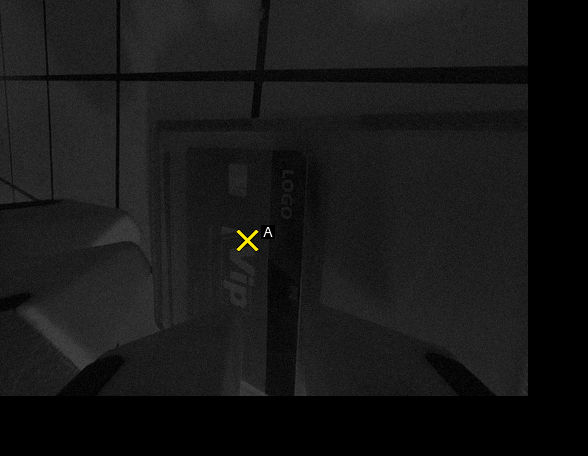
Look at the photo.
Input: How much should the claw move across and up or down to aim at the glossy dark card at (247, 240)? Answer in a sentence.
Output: The alignment correction needed for the glossy dark card at (247, 240) in the gripper's own frame is 0.8 cm left and 1.1 cm up.
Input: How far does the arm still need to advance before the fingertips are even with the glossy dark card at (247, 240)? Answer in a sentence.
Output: The approach depth from the fingertips to the glossy dark card at (247, 240) is about 2.6 cm.
